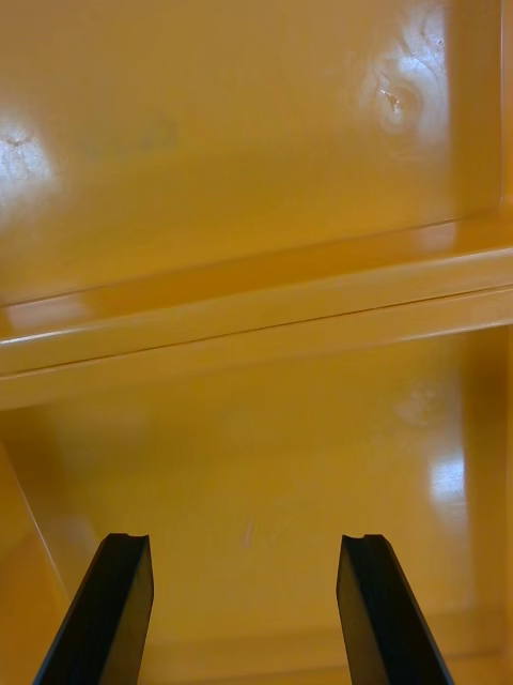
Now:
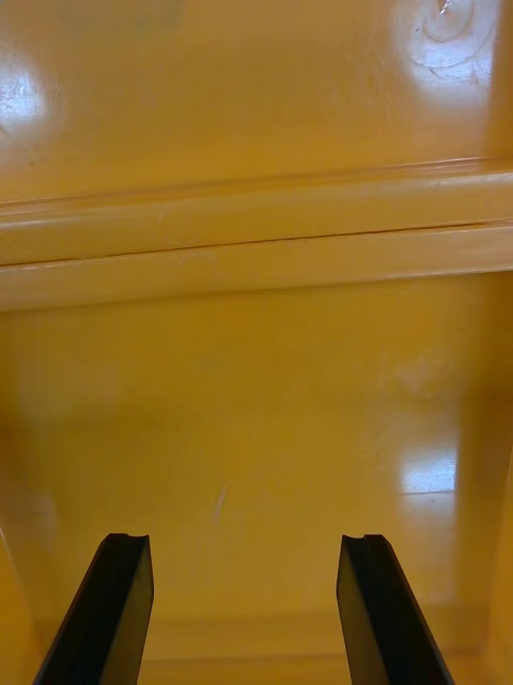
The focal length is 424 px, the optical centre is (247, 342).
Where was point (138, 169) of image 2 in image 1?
[150, 257]
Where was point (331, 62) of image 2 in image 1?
[307, 154]
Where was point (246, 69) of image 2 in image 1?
[235, 167]
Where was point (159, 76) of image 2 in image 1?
[162, 180]
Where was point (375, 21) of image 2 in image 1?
[341, 119]
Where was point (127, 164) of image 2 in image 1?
[141, 254]
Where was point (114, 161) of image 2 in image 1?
[130, 252]
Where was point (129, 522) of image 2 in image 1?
[168, 558]
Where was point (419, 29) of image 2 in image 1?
[379, 121]
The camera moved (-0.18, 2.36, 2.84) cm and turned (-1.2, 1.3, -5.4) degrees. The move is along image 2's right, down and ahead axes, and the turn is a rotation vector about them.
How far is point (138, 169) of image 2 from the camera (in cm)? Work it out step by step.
Same point in image 1: (150, 257)
Lens distortion: small
With the camera's turn undone = (150, 257) rotated by (1.2, -1.3, 5.4) degrees = (148, 238)
Disparity in y = 238 - 169 = 69 px
Pixels from centre = 238 - 342 = -104 px
Depth = (focal length * move down - pixels from centre * move ahead) / disparity = (424 * 2.36 - (-104) * 2.84) / 69 = (1000.64 - (-295.36)) / 69 = 1296 / 69 = 18.8 cm
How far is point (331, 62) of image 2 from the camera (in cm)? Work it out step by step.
Same point in image 1: (307, 154)
Lens distortion: small
With the camera's turn undone = (307, 154) rotated by (1.2, -1.3, 5.4) degrees = (316, 150)
Disparity in y = 150 - 62 = 88 px
Pixels from centre = 150 - 342 = -192 px
Depth = (focal length * move down - pixels from centre * move ahead) / disparity = (424 * 2.36 - (-192) * 2.84) / 88 = (1000.64 - (-545.28)) / 88 = 1545.92 / 88 = 17.6 cm
